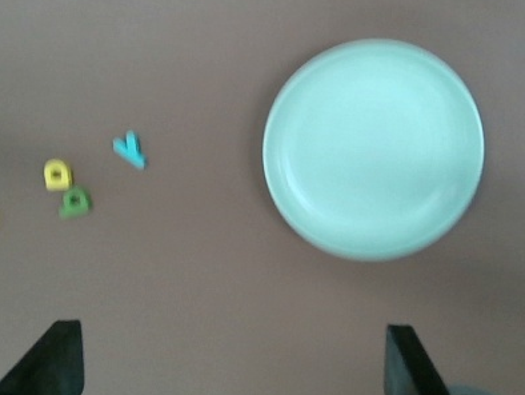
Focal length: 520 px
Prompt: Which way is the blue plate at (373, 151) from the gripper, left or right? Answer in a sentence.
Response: Compared with the jaws, the blue plate at (373, 151) is off to the right.

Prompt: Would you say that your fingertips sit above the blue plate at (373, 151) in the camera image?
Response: No.

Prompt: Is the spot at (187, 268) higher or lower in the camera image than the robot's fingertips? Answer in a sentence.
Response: In the camera image, the spot at (187, 268) appears higher than the robot's fingertips.

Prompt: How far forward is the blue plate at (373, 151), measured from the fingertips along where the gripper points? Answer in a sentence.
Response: The along-axis distance from the fingertips to the blue plate at (373, 151) works out to 32.5 cm.

